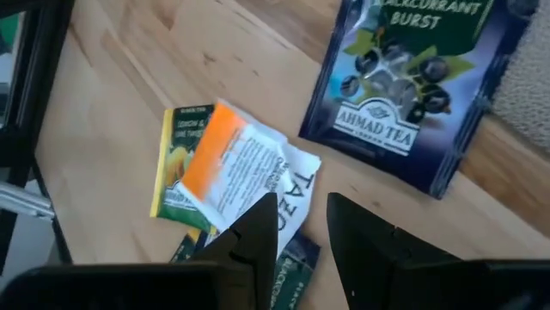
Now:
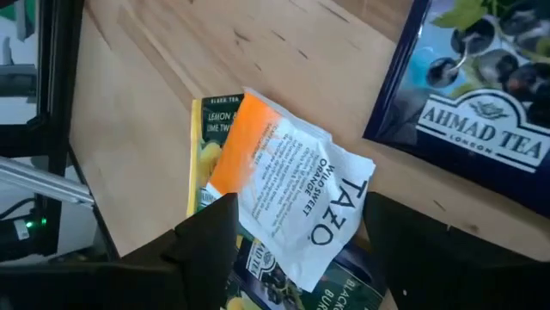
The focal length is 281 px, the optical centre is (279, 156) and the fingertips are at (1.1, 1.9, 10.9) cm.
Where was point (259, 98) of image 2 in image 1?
[228, 107]
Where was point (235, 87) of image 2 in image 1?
[202, 99]
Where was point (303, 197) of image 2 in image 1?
[262, 191]
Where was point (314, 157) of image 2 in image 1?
[273, 156]
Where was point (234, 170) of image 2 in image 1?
[204, 171]
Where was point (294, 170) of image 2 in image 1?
[256, 168]
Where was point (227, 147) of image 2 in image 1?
[199, 150]
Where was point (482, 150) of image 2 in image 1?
[375, 141]
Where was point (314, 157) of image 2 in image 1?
[272, 156]
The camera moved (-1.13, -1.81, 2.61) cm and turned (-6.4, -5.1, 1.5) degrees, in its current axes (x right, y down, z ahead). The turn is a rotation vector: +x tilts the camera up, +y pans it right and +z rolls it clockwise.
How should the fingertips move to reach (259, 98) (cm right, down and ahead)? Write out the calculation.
Match in image 1: (228, 107)
Lens distortion: small
Corrected for the turn = (228, 107) rotated by (6.4, 5.1, -1.5) degrees = (251, 76)
Parallax in y = 76 − 98 = -22 px
Pixels from centre = 76 − 156 = -80 px
Depth = (focal length × move down − pixels from centre × move ahead) ÷ parallax = (281 × (-1.81) − (-80) × 2.61) ÷ (-22) = (-508.61 − (-208.8)) ÷ (-22) = -299.81 ÷ (-22) = 13.6 cm
Right of the camera = (x − centre x) × depth ÷ focal length = (259 − 279) × 13.6 ÷ 281 = -1.0 cm
Down from the camera = (y − centre y) × depth ÷ focal length = (98 − 156) × 13.6 ÷ 281 = -2.8 cm
Offset = (right, down, depth) − fingertips = (-1.0, -2.8, 13.6) − (1.1, 1.9, 10.9) = (-2.1, -4.7, 2.7) cm
Is that point where the fingertips would close? no
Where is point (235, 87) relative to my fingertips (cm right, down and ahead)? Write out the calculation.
Match in image 1: (202, 99)
Lens distortion: small
Corrected for the turn = (202, 99) rotated by (6.4, 5.1, -1.5) degrees = (225, 69)
Parallax in y = 69 − 87 = -18 px
Pixels from centre = 69 − 156 = -87 px
Depth = (focal length × move down − pixels from centre × move ahead) ÷ parallax = (281 × (-1.81) − (-87) × 2.61) ÷ (-18) = (-508.61 − (-227.07)) ÷ (-18) = -281.54 ÷ (-18) = 15.6 cm
Right of the camera = (x − centre x) × depth ÷ focal length = (235 − 279) × 15.6 ÷ 281 = -2.4 cm
Down from the camera = (y − centre y) × depth ÷ focal length = (87 − 156) × 15.6 ÷ 281 = -3.8 cm
Offset = (right, down, depth) − fingertips = (-2.4, -3.8, 15.6) − (1.1, 1.9, 10.9) = (-3.5, -5.7, 4.7) cm
Is that point where the fingertips would close? no
